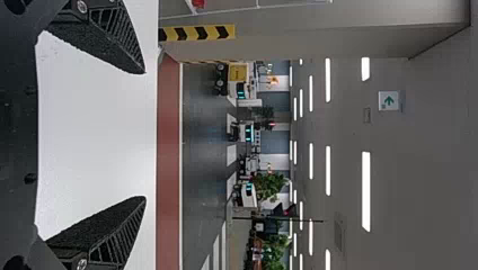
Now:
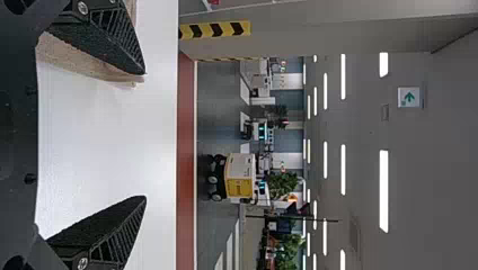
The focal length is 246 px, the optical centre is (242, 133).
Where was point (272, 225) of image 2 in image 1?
[259, 226]
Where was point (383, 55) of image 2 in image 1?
[365, 60]
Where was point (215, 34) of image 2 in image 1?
[201, 37]
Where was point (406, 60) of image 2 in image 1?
[386, 65]
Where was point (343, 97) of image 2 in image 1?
[328, 99]
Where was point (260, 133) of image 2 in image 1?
[247, 134]
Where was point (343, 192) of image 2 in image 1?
[328, 193]
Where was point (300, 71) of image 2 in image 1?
[286, 73]
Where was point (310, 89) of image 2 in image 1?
[296, 91]
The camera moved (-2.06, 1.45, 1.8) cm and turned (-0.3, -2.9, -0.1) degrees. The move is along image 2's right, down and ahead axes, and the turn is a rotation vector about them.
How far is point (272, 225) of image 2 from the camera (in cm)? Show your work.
Same point in image 1: (259, 226)
Lens distortion: small
Without the rotation = (259, 226) rotated by (0.3, 2.9, 0.1) degrees = (271, 225)
Disparity in x = 271 − 272 = -1 px, too small to triangulate
Depth by eye ≈ 916.4 cm
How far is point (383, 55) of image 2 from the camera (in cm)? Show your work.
Same point in image 1: (365, 60)
Lens distortion: small
Without the rotation = (365, 60) rotated by (0.3, 2.9, 0.1) degrees = (381, 57)
Disparity in x = 381 − 383 = -2 px, too small to triangulate
Depth by eye ≈ 381.8 cm
